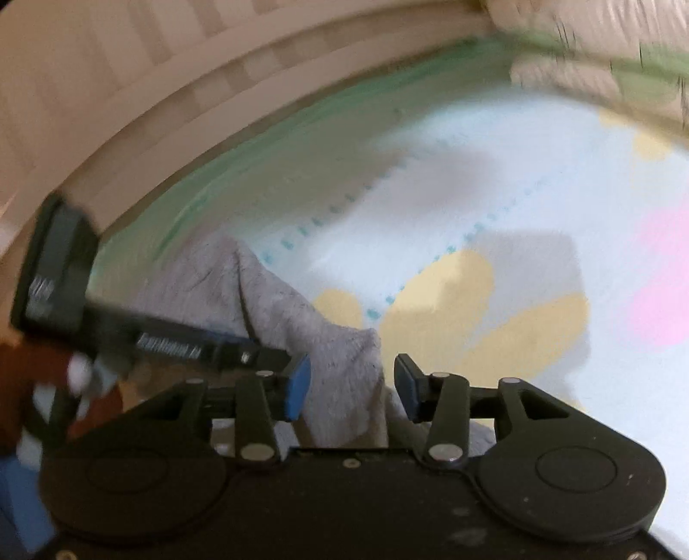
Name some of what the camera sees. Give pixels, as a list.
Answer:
- pants [276,302]
- reddish-brown sleeve [26,366]

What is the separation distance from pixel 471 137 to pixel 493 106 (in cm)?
10.7

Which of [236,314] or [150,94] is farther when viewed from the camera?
[150,94]

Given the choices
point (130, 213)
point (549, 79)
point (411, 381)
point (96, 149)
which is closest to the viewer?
point (411, 381)

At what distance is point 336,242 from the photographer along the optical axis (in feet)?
1.155

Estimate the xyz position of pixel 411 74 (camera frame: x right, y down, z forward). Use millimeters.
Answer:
(135, -497, 584)

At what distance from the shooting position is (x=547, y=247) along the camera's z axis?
23.7 centimetres

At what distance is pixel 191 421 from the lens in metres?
0.067

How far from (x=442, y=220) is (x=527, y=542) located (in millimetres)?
302

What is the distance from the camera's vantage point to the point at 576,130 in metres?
0.303

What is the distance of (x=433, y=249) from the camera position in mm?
287

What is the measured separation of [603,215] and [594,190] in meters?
0.039

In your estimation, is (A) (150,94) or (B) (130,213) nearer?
(A) (150,94)

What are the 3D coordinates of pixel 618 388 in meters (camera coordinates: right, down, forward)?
(0.177, 0.061, 0.150)

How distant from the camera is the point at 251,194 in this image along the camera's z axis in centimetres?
51.0

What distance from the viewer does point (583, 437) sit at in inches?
2.11

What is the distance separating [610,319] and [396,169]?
1.014 ft

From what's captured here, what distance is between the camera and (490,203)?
29.2 centimetres
